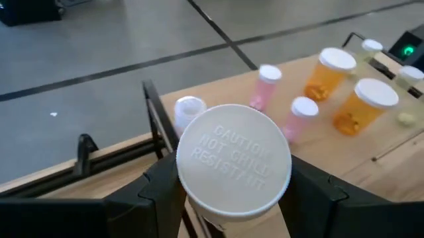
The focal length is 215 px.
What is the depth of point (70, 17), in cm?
214.2
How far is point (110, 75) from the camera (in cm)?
169.0
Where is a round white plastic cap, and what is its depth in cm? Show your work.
Pixel: (233, 160)
Edges: (184, 190), (286, 140)
Size in the image = √((286 − 184)² + (190 − 140)²) = 114 px
Actual size ≈ 4.3 cm
Distance = focal length × actual size ÷ size in the image = 215 × 4.3 ÷ 114 = 8.1 cm
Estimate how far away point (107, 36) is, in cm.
200.4
